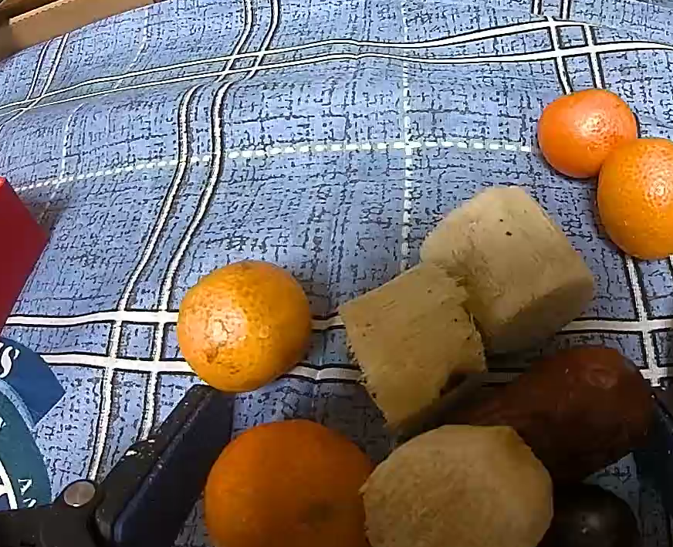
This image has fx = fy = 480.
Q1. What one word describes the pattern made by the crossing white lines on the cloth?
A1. Plaid

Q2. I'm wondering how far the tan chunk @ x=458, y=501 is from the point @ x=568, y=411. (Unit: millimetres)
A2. 29

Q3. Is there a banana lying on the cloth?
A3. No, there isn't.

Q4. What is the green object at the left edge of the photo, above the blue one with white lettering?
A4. The object there is red, not green, and only a corner of it is in view, so it's hard to say what it is.

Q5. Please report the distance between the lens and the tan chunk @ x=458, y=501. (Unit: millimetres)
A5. 70

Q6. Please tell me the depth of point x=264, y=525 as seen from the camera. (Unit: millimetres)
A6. 77

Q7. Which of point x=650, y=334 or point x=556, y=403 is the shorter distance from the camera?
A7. point x=556, y=403

